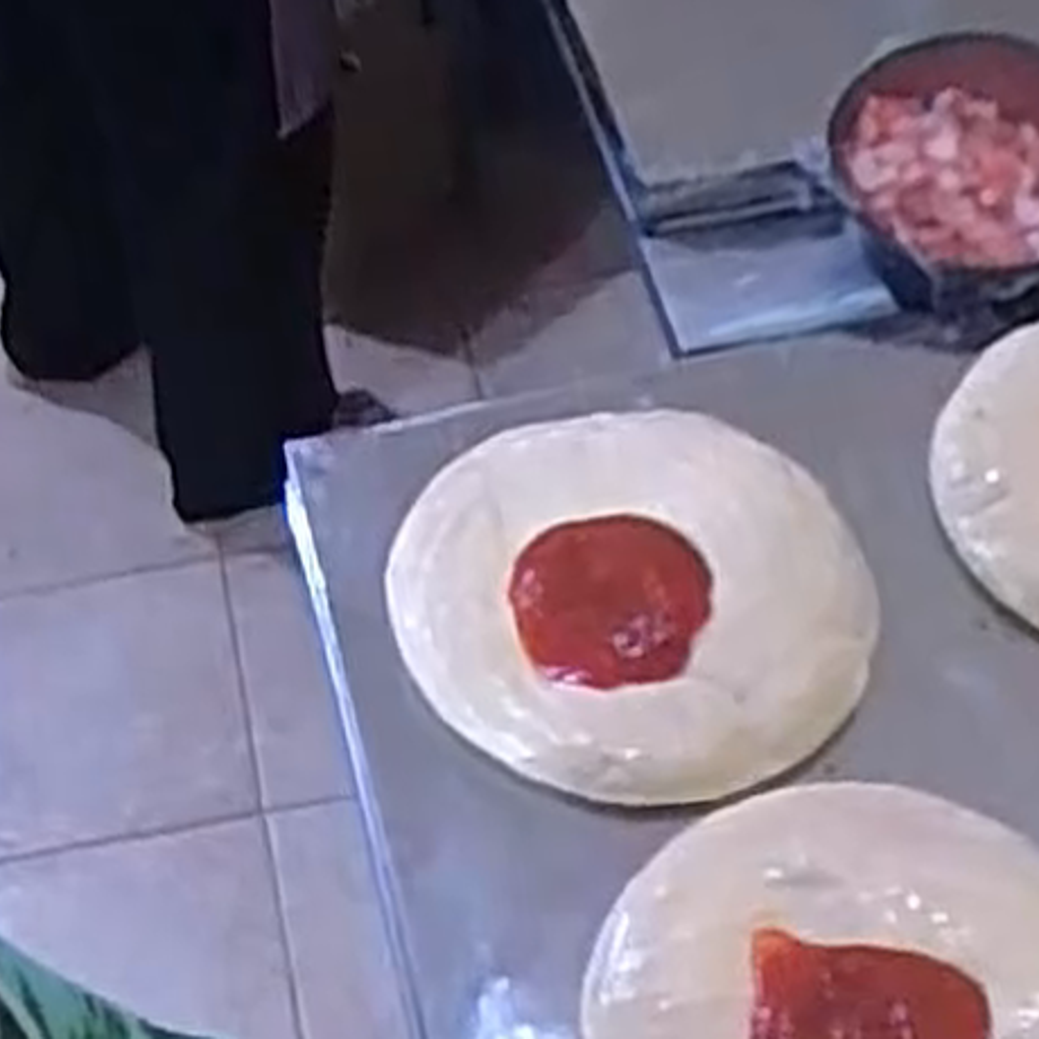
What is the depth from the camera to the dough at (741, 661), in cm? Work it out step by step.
Edges: (387, 606), (879, 606)
Actual span across the line of sight ≈ 21.5 cm
Span in pixels = 879 - 387 = 492 px
Focal length ≈ 1810 px
Depth = focal length * actual span / span in pixels = 1810 * 21.5 / 492 = 79.1 cm
